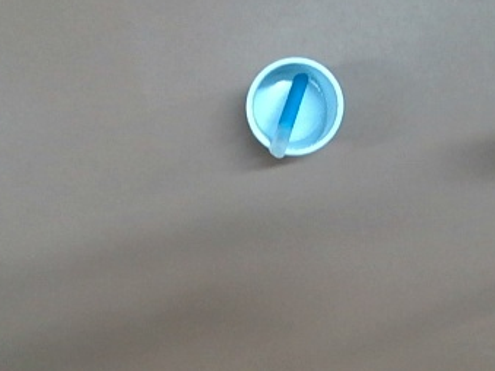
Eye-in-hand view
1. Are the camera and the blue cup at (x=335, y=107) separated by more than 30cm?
Yep.
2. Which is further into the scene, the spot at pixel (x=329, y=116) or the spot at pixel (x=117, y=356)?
The spot at pixel (x=117, y=356).
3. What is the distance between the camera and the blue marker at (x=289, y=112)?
57.6cm.
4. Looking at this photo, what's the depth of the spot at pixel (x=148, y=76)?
62.6cm.
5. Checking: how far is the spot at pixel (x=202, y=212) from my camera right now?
64.1cm.
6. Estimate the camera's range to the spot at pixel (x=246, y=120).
62.7cm.
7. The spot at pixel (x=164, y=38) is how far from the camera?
62.0cm.
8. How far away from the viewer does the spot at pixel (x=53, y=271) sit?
65.5cm.
